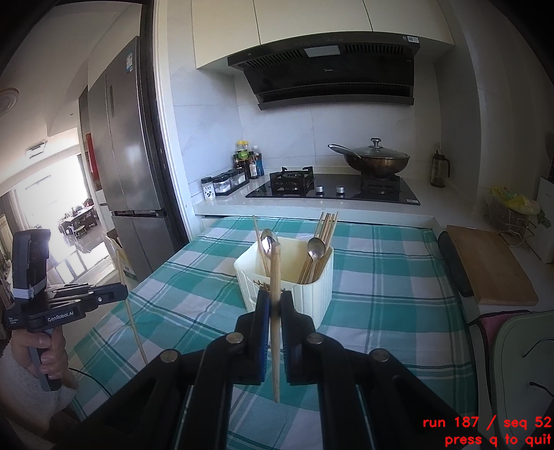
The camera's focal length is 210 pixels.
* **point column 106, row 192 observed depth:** 48.9 inches
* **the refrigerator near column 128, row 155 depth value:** 36.9 inches
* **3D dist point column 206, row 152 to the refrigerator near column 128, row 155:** 18.9 inches
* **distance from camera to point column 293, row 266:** 17.6 inches
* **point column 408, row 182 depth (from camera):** 36.7 inches
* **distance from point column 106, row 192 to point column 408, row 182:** 79.9 inches
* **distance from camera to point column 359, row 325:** 14.2 inches
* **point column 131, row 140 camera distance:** 34.2 inches
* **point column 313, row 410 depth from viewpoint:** 9.2 inches
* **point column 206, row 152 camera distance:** 40.0 inches
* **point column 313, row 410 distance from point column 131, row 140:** 51.4 inches
